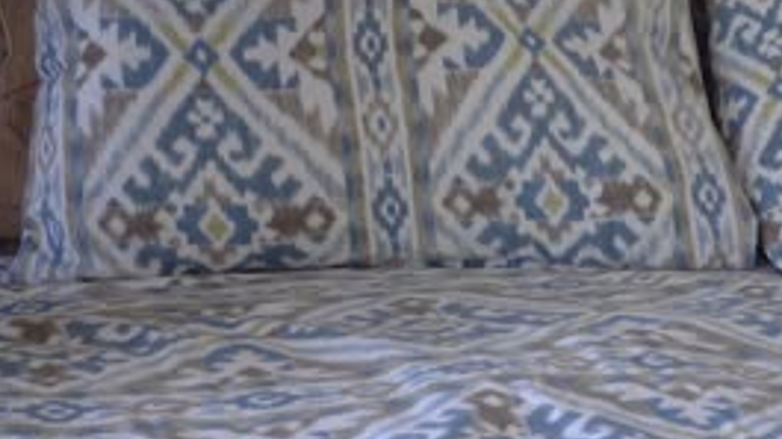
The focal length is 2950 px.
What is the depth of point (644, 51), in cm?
298.6
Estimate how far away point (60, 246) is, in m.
2.76
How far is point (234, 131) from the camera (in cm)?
280.7
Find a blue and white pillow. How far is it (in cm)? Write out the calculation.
Location: (355, 81)
Edge pixels: (42, 39), (715, 134)
Apparent size = sqrt((715 - 42)^2 + (134 - 39)^2) = 680 px
Actual size: about 66.0 cm
Depth = focal length * actual size / apparent size = 2950 * 66.0 / 680 = 286.3 cm
